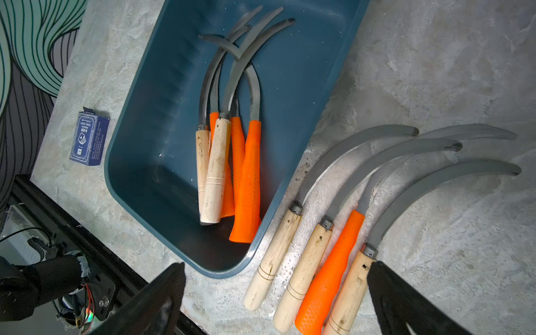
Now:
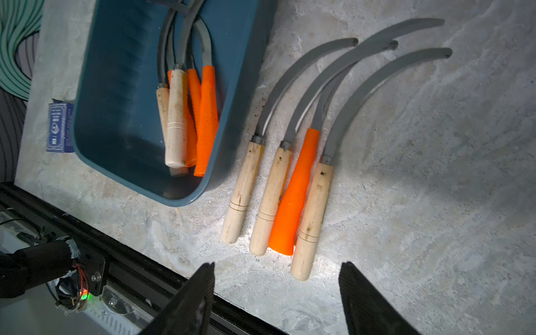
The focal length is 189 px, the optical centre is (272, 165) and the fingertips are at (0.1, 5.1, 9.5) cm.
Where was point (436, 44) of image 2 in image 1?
[504, 158]
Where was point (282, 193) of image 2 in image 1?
[316, 273]
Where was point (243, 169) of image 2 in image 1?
[279, 237]
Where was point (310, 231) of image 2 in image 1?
[344, 324]
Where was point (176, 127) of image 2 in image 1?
[216, 183]
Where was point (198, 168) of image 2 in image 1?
[235, 234]
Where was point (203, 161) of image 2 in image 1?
[240, 229]
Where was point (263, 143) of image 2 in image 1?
[302, 214]
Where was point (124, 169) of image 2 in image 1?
[150, 210]
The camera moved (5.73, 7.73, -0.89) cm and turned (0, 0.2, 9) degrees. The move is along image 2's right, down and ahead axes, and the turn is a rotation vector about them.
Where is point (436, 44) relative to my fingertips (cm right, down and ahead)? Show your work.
Same point in image 1: (504, 158)
Lens distortion: small, but non-square pixels can throw off triangulation
Estimated depth ~ 20.2 cm
Right of the camera ~ 17.6 cm
Down from the camera ~ -12.2 cm
Offset = (right, down, depth) - fingertips = (17.6, -12.2, 20.2) - (0.1, 5.1, 9.5) = (17.5, -17.3, 10.7) cm
Between the fingers? no
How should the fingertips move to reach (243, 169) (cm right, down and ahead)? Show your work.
Same point in image 1: (279, 237)
Lens distortion: small
Without the rotation = (279, 237) rotated by (0, -0.2, -9) degrees = (290, 235)
Disparity in y = 235 - 169 = 66 px
Pixels from centre = 235 - 165 = 70 px
Depth = (focal length * move down - pixels from centre * move ahead) / disparity = (189 * 7.73 - 70 * (-0.89)) / 66 = (1460.97 - (-62.3)) / 66 = 1523.27 / 66 = 23.1 cm
Right of the camera = (x - centre x) * depth / focal length = (243 - 272) * 23.1 / 189 = -3.5 cm
Down from the camera = (y - centre y) * depth / focal length = (169 - 165) * 23.1 / 189 = 0.5 cm
Offset = (right, down, depth) - fingertips = (-3.5, 0.5, 23.1) - (0.1, 5.1, 9.5) = (-3.6, -4.6, 13.6) cm
Between the fingers? no
